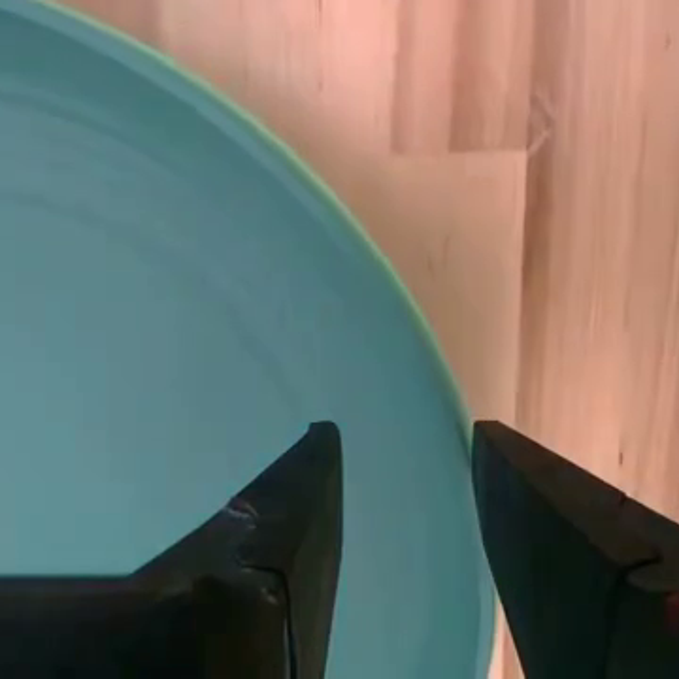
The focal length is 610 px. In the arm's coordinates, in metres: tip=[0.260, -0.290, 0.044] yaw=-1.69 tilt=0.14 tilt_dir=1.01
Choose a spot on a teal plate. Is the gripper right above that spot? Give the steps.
Teal plate: at (72, 298)
Where the gripper would land: (416, 368)
Gap right in the picture: about -0.078 m
Gap up in the picture: about 0.020 m
Picture right, in the arm's axes = (cos(yaw), sin(yaw)) = (cos(-1.69), sin(-1.69)) = (-0.119, -0.993)
Picture up, in the arm's axes = (-sin(yaw), cos(yaw)) = (0.993, -0.119)
Move = gap right * picture right + gap up * picture up = -0.078 * (-0.119, -0.993) + 0.020 * (0.993, -0.119) = (0.029, 0.075) m
Target = tip + move = (0.260, -0.290) + (0.029, 0.075) = (0.289, -0.215) m
Length of the move = sqrt(0.029^2 + 0.075^2) = 0.080 m
Lined up (within 0.02 m)? 0.080 >= 0.02, so no
